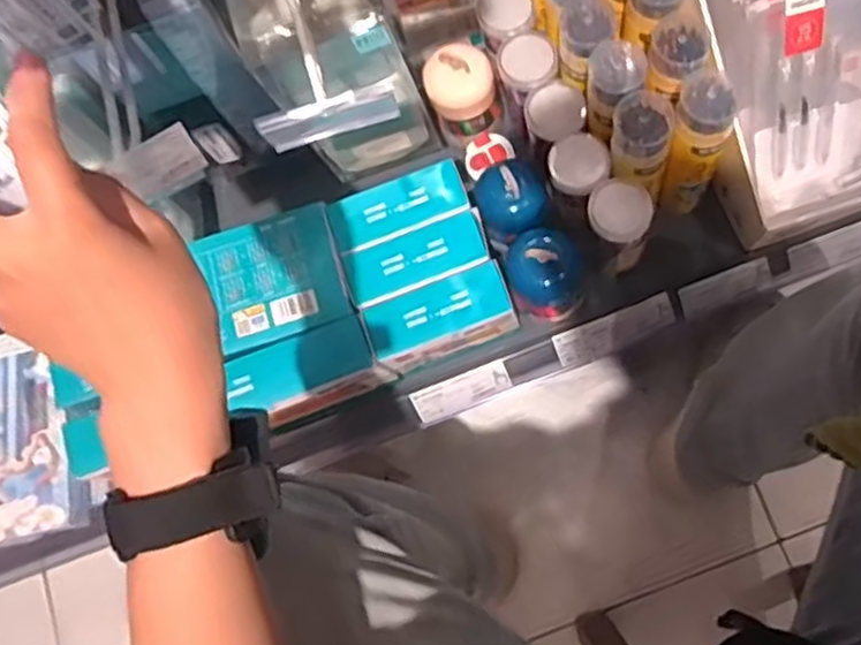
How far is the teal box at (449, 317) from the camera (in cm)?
68.2
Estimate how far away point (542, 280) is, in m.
0.65
